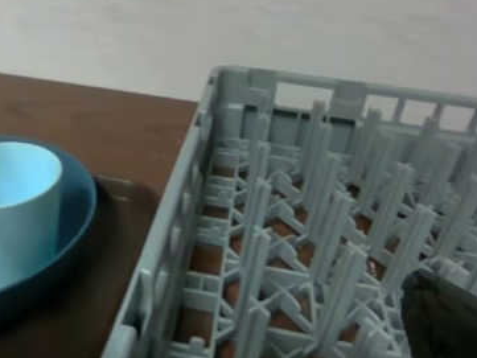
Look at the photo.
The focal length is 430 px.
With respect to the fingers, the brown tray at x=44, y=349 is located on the left.
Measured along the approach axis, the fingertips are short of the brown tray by 0.120m.
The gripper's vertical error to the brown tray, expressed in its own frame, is 0.151m down.
